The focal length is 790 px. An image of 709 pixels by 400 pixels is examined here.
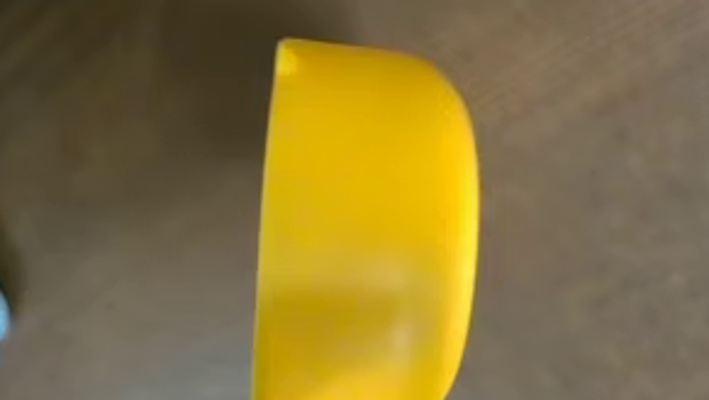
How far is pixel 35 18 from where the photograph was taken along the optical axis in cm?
22.5

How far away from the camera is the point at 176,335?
237mm

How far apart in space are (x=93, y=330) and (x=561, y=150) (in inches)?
6.16

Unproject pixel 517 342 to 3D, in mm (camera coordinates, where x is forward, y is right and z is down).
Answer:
(197, 39, 35)

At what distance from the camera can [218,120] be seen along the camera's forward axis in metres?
0.212

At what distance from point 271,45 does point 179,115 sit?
1.39 inches

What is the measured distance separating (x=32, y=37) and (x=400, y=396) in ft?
0.571

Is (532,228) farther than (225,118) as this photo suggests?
No

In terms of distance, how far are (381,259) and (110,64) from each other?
0.473 feet

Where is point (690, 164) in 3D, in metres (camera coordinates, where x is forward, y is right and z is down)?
(0.173, 0.069, -0.007)

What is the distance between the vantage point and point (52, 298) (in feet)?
0.828

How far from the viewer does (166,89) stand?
21.5 cm

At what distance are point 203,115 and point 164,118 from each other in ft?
0.043

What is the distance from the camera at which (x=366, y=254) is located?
0.339ft

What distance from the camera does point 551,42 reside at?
177mm

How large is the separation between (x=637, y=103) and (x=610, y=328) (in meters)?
0.052

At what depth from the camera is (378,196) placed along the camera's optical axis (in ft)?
0.344

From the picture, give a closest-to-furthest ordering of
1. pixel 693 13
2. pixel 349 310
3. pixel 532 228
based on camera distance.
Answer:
pixel 349 310 < pixel 693 13 < pixel 532 228

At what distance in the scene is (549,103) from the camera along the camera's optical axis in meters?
0.180

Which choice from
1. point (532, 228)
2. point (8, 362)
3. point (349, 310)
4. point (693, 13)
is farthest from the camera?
point (8, 362)

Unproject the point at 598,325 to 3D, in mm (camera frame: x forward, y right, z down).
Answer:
(189, 56, 29)

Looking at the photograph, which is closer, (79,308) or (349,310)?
(349,310)

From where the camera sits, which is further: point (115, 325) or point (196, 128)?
point (115, 325)
